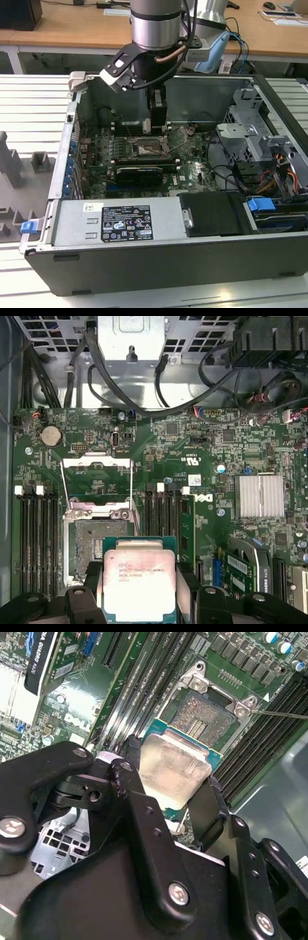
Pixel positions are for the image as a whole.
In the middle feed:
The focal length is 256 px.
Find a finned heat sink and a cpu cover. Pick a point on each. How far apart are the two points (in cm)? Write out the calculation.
Finned heat sink: pixel (258, 496), depth ≈ 24.8 cm
Cpu cover: pixel (97, 462), depth ≈ 25.8 cm
Offset in the image plane ≈ 16.3 cm
Depth offset = 25.8 − 24.8 = 1.0 cm
Total distance = √(offset in the image plane² + depth offset²) = √(16.3² + 1.0²) = 16.3 cm
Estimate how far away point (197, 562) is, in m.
0.25
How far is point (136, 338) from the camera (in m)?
0.18
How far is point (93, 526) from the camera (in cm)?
25.2
